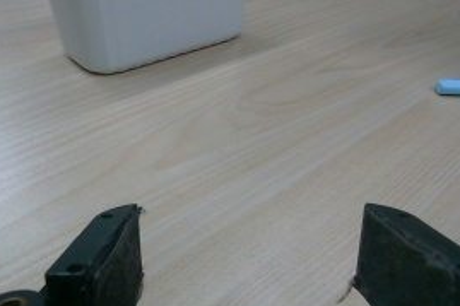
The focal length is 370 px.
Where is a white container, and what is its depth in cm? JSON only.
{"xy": [123, 33], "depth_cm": 24.1}
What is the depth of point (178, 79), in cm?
25.7
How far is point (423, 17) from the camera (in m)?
0.365
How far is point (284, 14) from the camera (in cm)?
35.9
